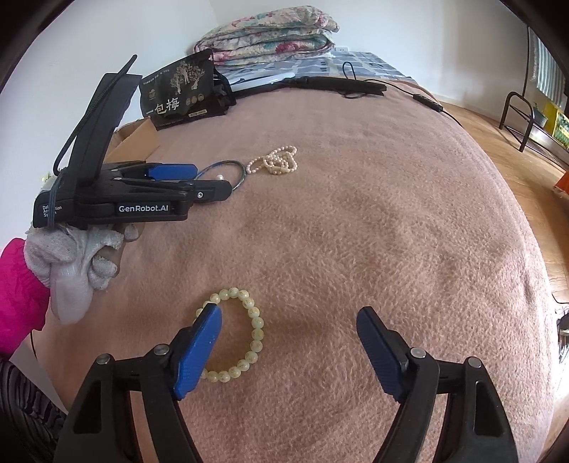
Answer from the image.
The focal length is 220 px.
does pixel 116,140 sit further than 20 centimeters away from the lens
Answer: Yes.
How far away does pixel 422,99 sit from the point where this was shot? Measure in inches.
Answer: ~12.0 inches.
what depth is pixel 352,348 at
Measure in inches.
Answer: ~4.6 inches.
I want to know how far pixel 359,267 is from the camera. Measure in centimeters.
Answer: ~14.6 centimeters.
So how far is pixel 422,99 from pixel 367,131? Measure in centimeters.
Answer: ~23.6 centimeters.
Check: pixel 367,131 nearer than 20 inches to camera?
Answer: Yes.
